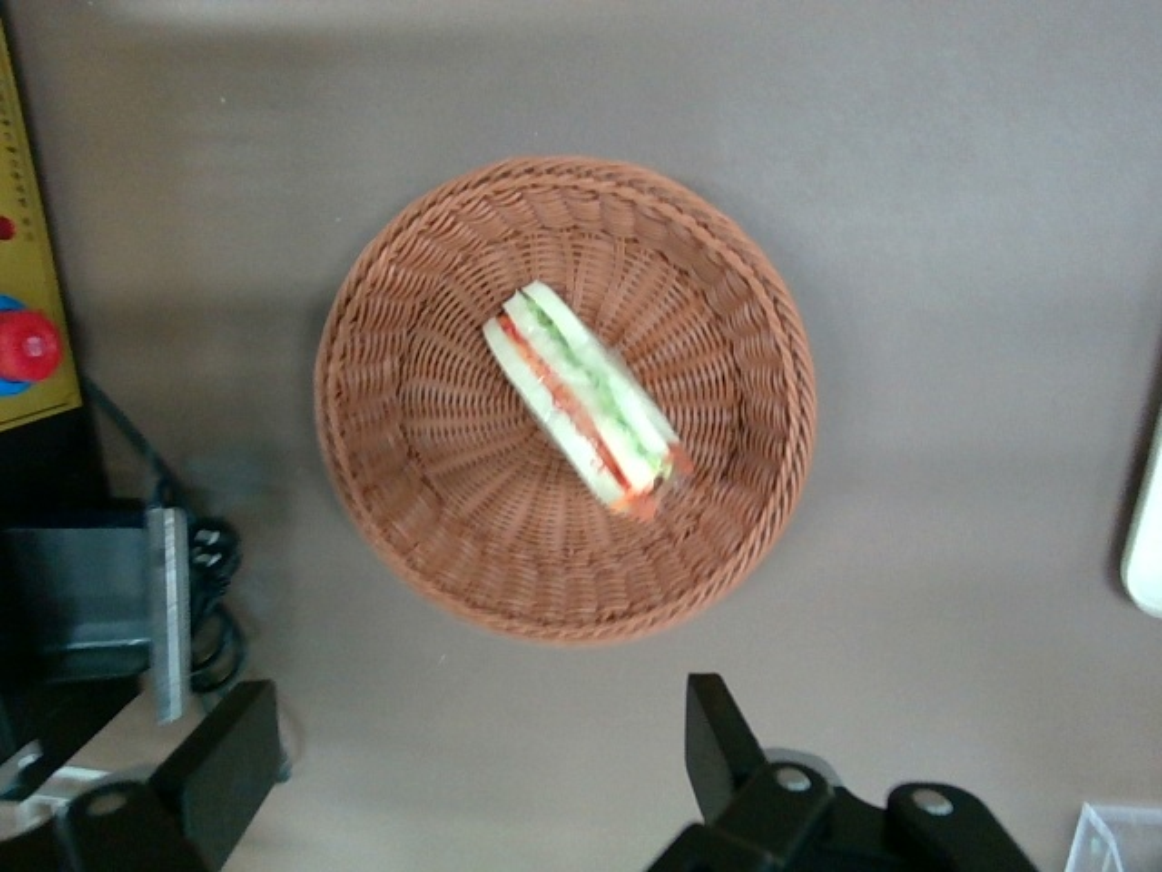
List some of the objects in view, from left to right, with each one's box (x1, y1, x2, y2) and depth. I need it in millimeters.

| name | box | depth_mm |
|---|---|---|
| brown wicker basket | [316, 158, 815, 643] | 468 |
| wrapped sandwich | [483, 282, 690, 520] | 345 |

